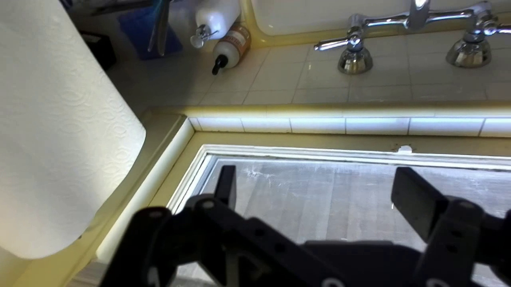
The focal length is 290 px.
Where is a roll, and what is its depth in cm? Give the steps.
Location: (60, 131)
Opposite edges: (73, 24), (73, 242)
Apparent size = 242 - 24 = 218 px
Actual size: about 27.4 cm
Distance = focal length * actual size / apparent size = 290 * 27.4 / 218 = 36.4 cm
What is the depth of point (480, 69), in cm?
52.9
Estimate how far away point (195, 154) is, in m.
0.64
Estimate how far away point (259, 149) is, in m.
0.62
